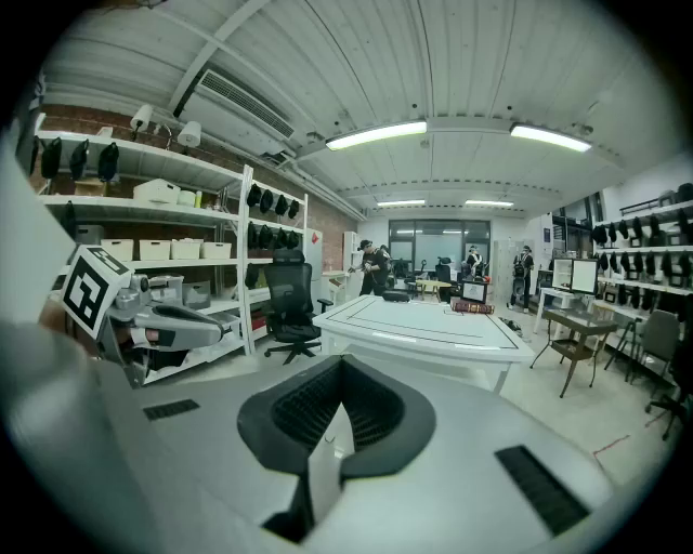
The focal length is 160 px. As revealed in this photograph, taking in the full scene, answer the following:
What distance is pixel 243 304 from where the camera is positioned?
4.920 feet

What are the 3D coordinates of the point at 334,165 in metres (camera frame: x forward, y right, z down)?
(2.895, -0.249, -2.183)

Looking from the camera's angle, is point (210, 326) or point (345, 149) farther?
point (345, 149)

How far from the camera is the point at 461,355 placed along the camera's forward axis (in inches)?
15.89

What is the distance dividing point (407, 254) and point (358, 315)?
5119 millimetres

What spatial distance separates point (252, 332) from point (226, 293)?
0.529 meters

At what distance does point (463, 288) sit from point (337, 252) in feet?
13.201

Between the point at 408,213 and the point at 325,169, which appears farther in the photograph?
the point at 408,213

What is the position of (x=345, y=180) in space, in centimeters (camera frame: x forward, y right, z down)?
(356.7, -1.5, -224.4)

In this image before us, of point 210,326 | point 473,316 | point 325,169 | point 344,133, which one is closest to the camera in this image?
point 210,326

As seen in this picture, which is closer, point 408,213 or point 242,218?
point 242,218

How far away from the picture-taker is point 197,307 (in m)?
1.104

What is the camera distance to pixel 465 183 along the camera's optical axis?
293.1cm

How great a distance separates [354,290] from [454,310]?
3.741 metres

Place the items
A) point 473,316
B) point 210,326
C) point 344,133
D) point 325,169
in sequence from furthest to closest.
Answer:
1. point 325,169
2. point 344,133
3. point 473,316
4. point 210,326

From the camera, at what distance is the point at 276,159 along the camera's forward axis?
2.165 m

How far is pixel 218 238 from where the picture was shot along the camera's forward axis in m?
1.686

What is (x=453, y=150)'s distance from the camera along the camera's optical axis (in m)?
2.041

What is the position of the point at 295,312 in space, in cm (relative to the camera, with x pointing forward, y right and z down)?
(167.3, -54.8, 40.1)

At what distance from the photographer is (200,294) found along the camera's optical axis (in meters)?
1.140

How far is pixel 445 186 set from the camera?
10.225ft

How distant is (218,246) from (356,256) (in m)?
4.388

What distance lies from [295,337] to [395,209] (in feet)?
17.544
